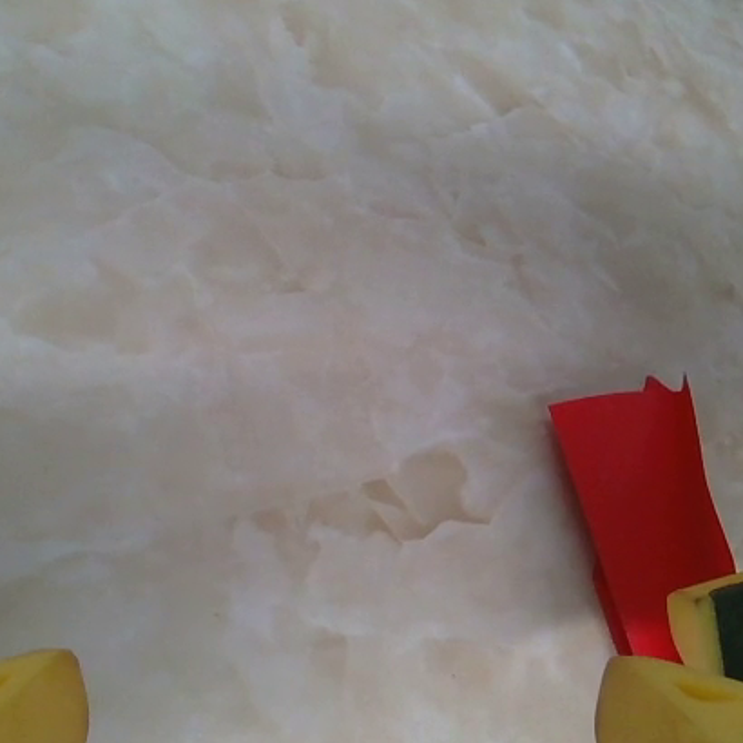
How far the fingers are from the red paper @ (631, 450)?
0.200 m
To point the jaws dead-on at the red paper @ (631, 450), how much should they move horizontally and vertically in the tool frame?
0.106 m to the right and 0.049 m down
